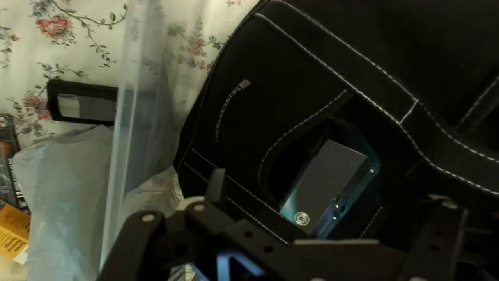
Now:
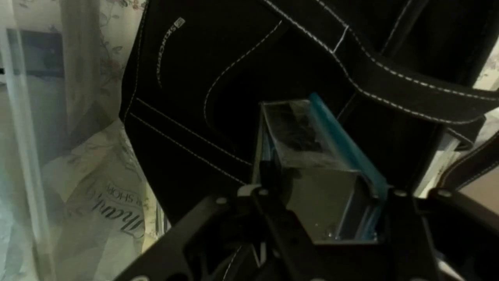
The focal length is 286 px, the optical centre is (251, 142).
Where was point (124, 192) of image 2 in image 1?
hidden
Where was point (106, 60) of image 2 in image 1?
[168, 113]
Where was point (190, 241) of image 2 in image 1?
on the gripper
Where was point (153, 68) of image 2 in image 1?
[214, 124]
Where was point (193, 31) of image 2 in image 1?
[258, 92]
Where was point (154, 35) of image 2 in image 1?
[218, 94]
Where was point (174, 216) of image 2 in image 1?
hidden
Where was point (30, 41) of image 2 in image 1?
[107, 95]
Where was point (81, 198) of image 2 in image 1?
hidden
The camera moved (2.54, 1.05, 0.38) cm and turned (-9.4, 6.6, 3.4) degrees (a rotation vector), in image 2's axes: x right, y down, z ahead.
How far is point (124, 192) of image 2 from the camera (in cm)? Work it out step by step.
Match in image 1: hidden, so can't triangulate
Depth by eye: about 46.6 cm
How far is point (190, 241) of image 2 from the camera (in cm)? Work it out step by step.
Match in image 1: it moves with the camera, so can't triangulate
Depth by eye: about 9.4 cm
